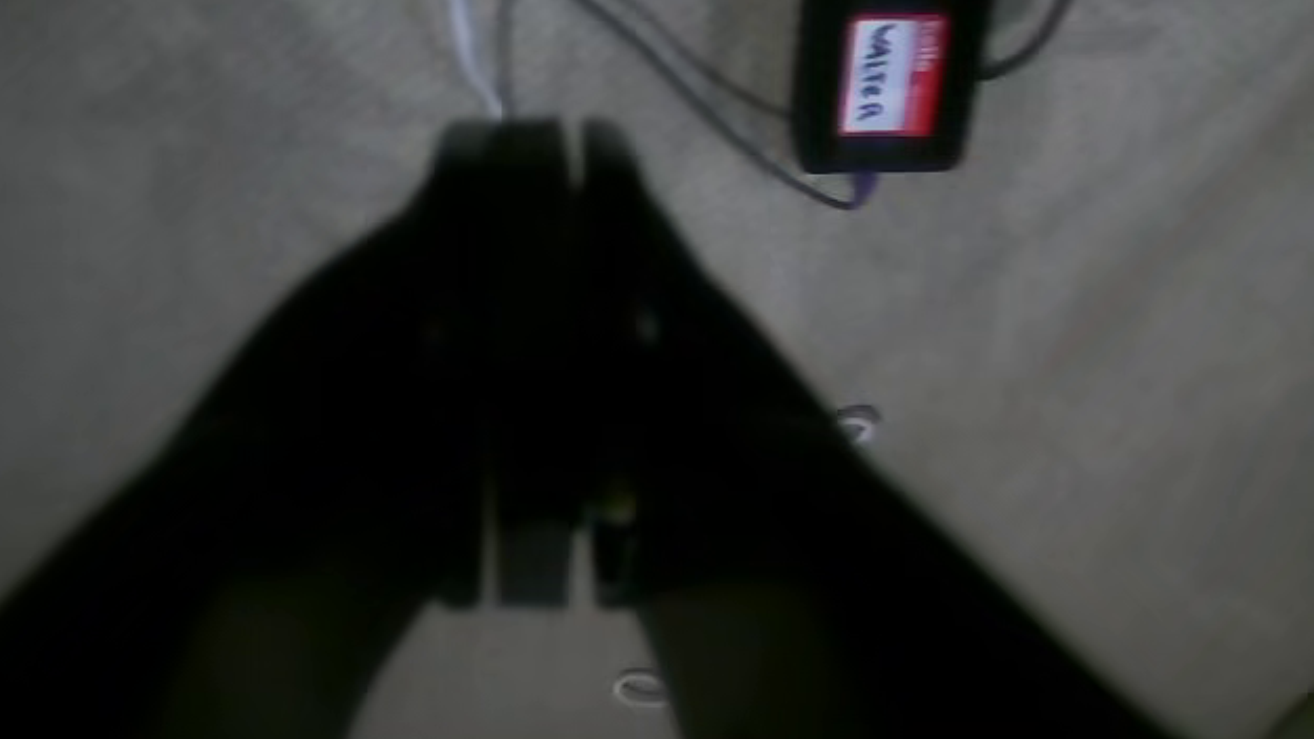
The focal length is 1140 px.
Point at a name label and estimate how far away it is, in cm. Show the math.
Position in the image: (891, 85)
Edges: (885, 134), (901, 16)
Size in pixels = √((901 - 885)² + (134 - 16)²) = 119 px
Real size ≈ 6.4 cm
Depth = focal length · real size / size in pixels = 1140 · 6.4 / 119 = 61.3 cm
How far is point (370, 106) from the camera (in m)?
0.704
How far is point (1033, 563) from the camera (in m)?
0.953
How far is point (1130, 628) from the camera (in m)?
0.995
